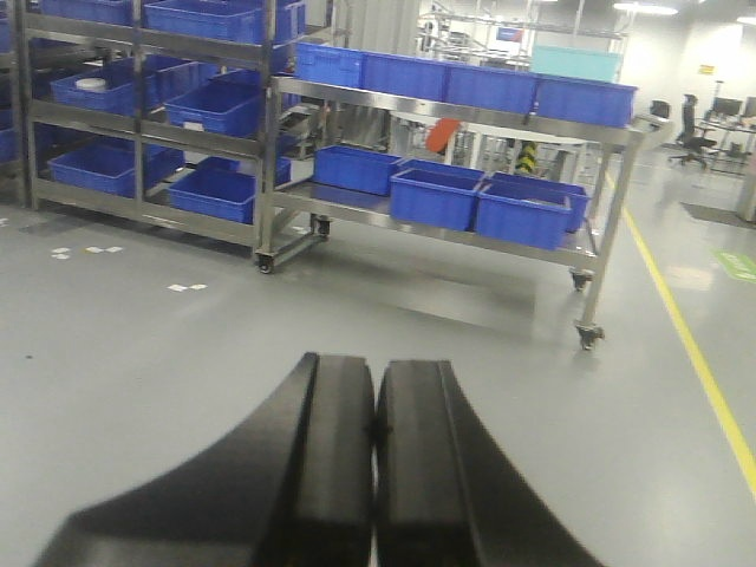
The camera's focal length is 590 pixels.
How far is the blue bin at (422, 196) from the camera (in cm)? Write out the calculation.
Real size ≈ 32.9 cm
Edge pixels: (391, 191), (474, 206)
Size in the image = sqrt((474 - 391)^2 + (206 - 191)^2) = 84 px
Distance = focal length * real size / size in the image = 590 * 32.9 / 84 = 231.1 cm
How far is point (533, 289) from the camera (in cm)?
278.3
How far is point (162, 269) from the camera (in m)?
2.510
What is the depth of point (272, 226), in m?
2.551
